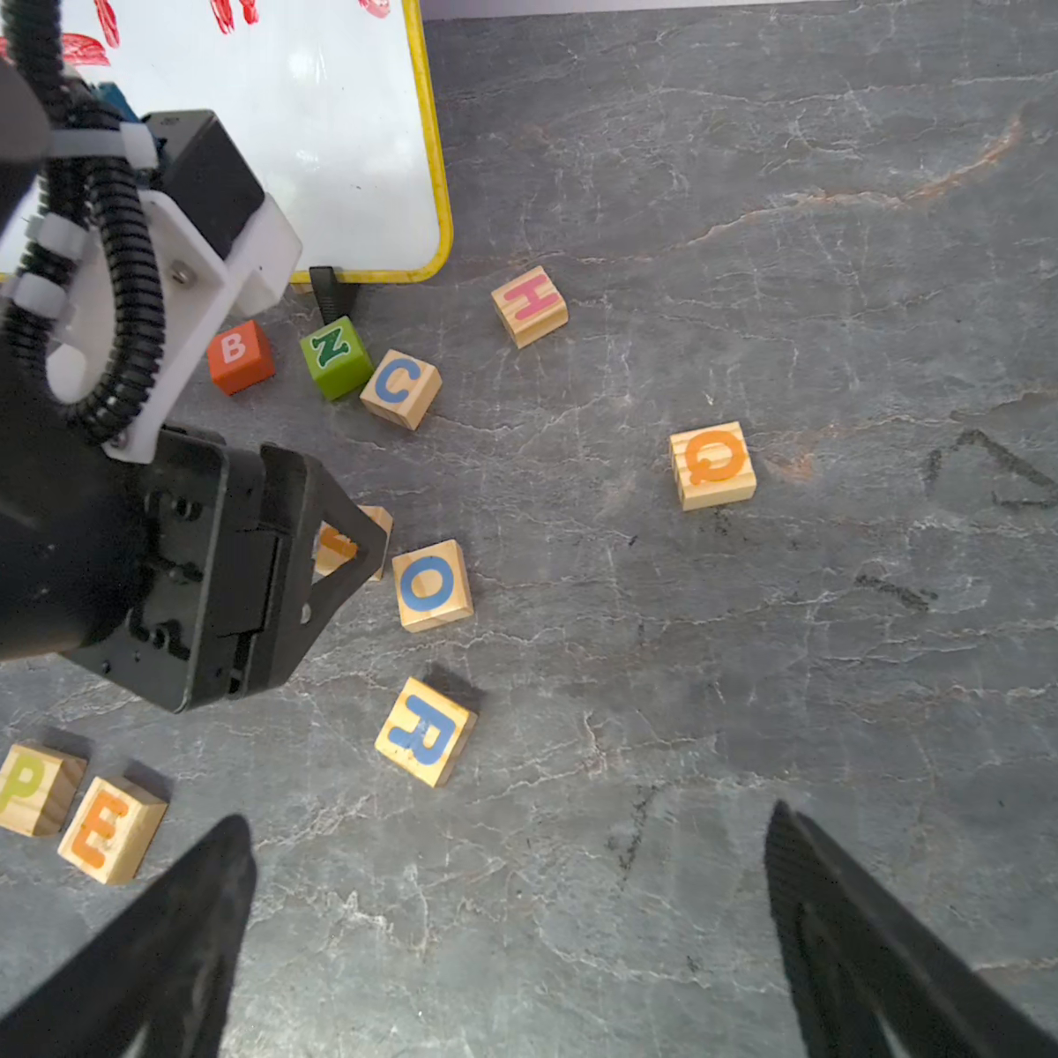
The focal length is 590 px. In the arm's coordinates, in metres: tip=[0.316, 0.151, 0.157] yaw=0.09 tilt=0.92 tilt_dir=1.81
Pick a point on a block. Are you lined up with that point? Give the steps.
Block: at (423, 736)
Spot straight below the gripper: (582, 834)
Error right in the picture ≈ -0.059 m
Error up in the picture ≈ 0.031 m
Picture right, in the arm's axes = (cos(yaw), sin(yaw)) = (cos(0.09), sin(0.09)) = (0.996, 0.090)
Picture up, in the arm's axes = (-sin(yaw), cos(yaw)) = (-0.090, 0.996)
Move = error right * picture right + error up * picture up = -0.059 * (0.996, 0.090) + 0.031 * (-0.090, 0.996) = (-0.062, 0.026) m
New position = tip + move = (0.316, 0.151) + (-0.062, 0.026) = (0.254, 0.177) m
Length of the move = sqrt((-0.062)^2 + 0.026^2) = 0.067 m
Lined up (within 0.02 m)? 0.067 >= 0.02, so no
